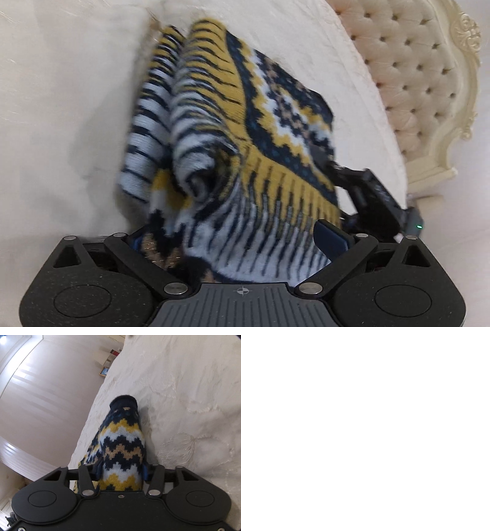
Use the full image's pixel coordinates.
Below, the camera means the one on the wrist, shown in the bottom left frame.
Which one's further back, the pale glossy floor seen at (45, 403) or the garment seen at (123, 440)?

pale glossy floor

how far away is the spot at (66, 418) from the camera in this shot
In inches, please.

47.9

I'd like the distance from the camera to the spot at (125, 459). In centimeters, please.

11.1

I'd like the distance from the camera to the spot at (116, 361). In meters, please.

0.582

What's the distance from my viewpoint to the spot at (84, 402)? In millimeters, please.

1299

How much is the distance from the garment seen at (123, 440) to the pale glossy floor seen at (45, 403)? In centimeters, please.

140.6

